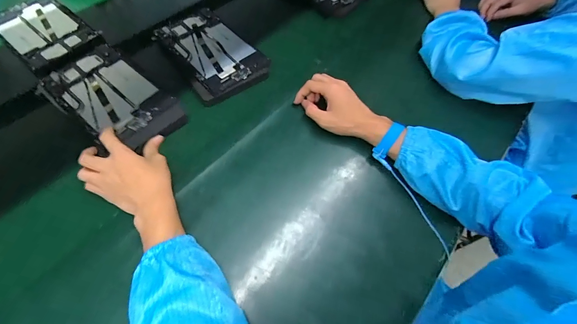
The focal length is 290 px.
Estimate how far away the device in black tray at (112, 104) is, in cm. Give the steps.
Opposite edges: (80, 57), (165, 136)
Actual span ~ 21.9 cm
Span in the image = sqrt((165 - 80)**2 + (136 - 57)**2) = 116 px
Distance from the camera = focal length * actual span / span in the image = 290 * 21.9 / 116 = 54.8 cm
